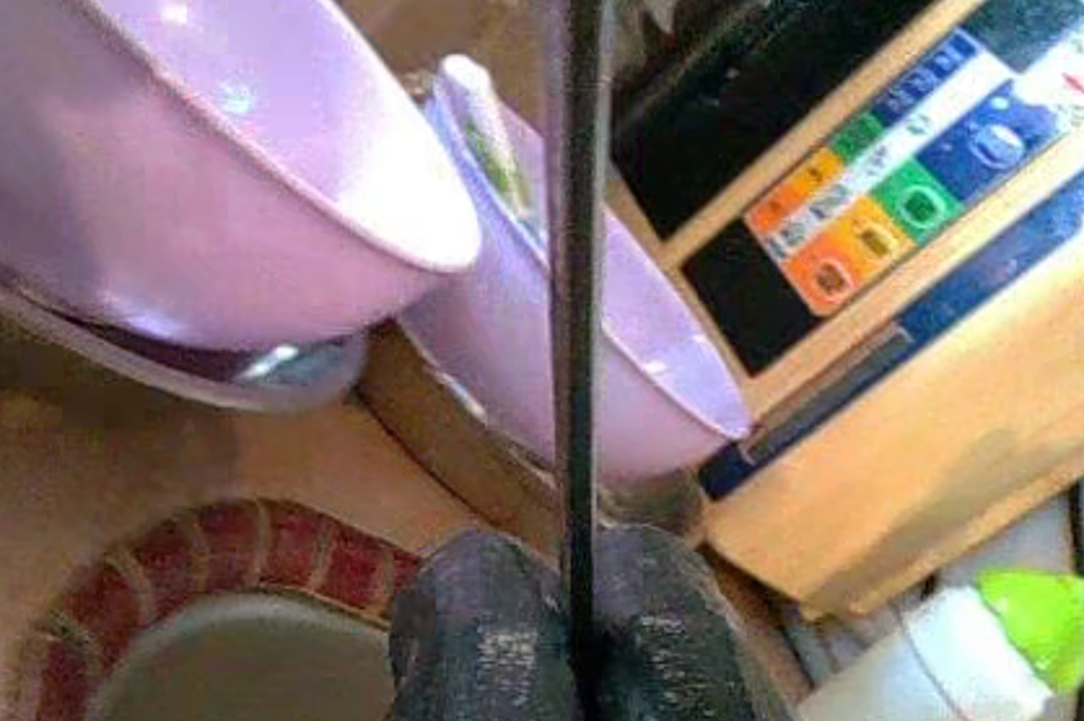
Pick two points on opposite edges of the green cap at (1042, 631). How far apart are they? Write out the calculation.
Real size ≈ 3.6 cm
Edges: (1037, 676), (1049, 573)
Size in pixels = √((1049 - 1037)² + (676 - 573)²) = 104 px
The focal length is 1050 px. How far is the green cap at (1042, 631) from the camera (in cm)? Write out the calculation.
Depth = focal length × real size / size in pixels = 1050 × 3.6 / 104 = 36.3 cm
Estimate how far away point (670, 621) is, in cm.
7.4
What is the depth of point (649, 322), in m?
0.36
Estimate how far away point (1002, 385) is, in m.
0.35
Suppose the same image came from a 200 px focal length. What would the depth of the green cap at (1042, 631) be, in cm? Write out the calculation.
Depth = focal length × real size / size in pixels = 200 × 3.6 / 104 = 6.9 cm
